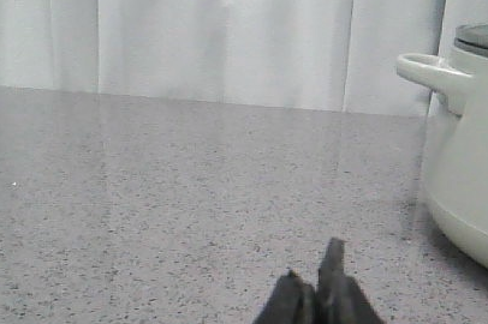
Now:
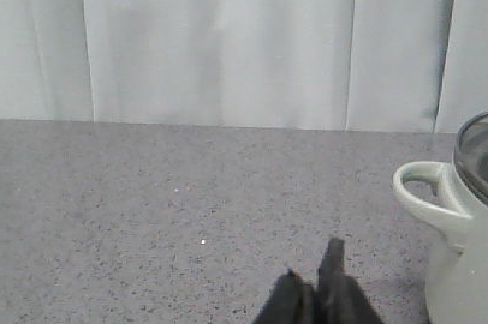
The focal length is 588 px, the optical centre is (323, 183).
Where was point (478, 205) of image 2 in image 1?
[481, 62]
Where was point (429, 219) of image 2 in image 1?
[432, 79]
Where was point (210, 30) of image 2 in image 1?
[217, 6]
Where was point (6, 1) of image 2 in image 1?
out of view
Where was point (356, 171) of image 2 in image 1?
[353, 135]
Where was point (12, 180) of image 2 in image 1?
[18, 123]
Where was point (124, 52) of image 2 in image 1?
[133, 23]
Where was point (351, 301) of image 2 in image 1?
on the gripper
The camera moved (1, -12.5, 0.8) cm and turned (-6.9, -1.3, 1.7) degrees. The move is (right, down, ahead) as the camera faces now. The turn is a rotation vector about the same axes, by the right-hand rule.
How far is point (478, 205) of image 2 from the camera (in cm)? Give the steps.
Match in image 1: (481, 62)
Lens distortion: small
With the camera's turn undone = (481, 62) rotated by (6.9, 1.3, -1.7) degrees = (496, -20)
Parallax in y = -20 - 205 = -225 px
Pixels from centre = -20 - 183 = -203 px
Depth = (focal length * move down - pixels from centre * move ahead) / parallax = (588 * (-12.5) - (-203) * 0.8) / (-225) = (-7350 - (-162.4)) / (-225) = -7187.6 / (-225) = 31.9 cm
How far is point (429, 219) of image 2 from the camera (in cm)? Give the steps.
Match in image 1: (432, 79)
Lens distortion: small
With the camera's turn undone = (432, 79) rotated by (6.9, 1.3, -1.7) degrees = (445, 0)
Parallax in y = 0 - 219 = -219 px
Pixels from centre = 0 - 183 = -183 px
Depth = (focal length * move down - pixels from centre * move ahead) / parallax = (588 * (-12.5) - (-183) * 0.8) / (-219) = (-7350 - (-146.4)) / (-219) = -7203.6 / (-219) = 32.9 cm
